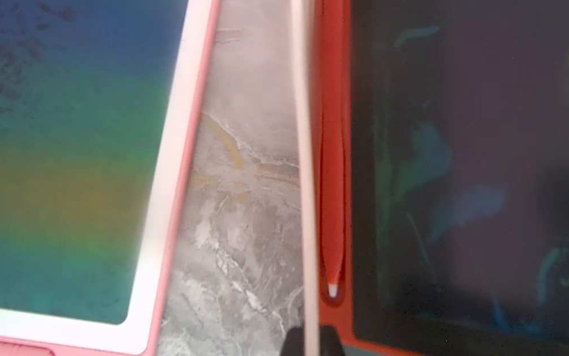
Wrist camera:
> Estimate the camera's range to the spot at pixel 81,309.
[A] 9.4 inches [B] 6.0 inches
B
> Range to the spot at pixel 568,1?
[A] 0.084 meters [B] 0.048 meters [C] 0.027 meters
A
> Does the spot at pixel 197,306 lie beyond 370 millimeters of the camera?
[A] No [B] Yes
A
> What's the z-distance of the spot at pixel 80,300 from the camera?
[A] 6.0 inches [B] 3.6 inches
A
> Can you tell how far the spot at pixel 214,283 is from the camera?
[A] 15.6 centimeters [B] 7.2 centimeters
A
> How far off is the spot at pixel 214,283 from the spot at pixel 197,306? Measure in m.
0.010 meters.
